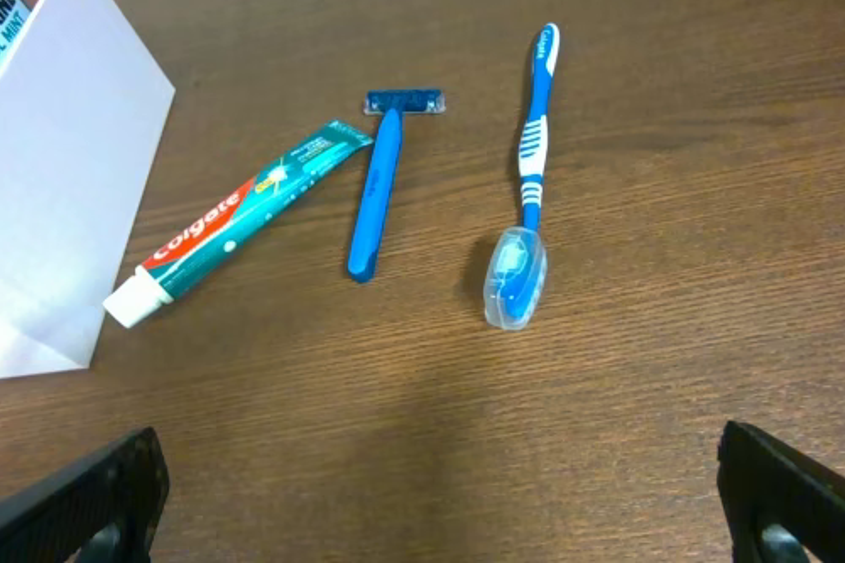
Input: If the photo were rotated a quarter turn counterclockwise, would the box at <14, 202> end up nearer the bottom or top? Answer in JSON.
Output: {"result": "bottom"}
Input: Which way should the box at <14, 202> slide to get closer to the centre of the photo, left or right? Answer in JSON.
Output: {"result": "right"}
